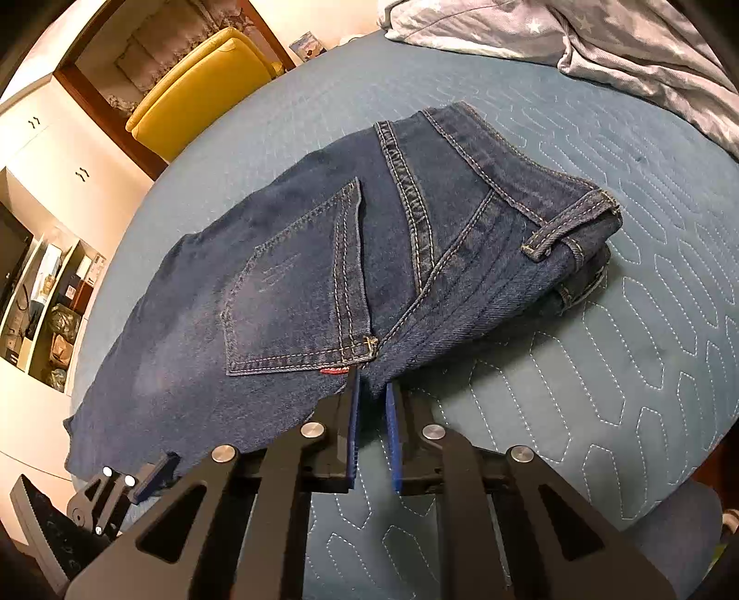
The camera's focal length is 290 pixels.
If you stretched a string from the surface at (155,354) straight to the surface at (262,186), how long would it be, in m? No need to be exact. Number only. 0.25
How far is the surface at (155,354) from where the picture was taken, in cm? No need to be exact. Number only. 24
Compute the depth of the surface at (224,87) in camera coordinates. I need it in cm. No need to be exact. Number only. 105
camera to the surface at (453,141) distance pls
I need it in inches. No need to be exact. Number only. 7
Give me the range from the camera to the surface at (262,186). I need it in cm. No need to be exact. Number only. 33
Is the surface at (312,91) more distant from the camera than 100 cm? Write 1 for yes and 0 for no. 0
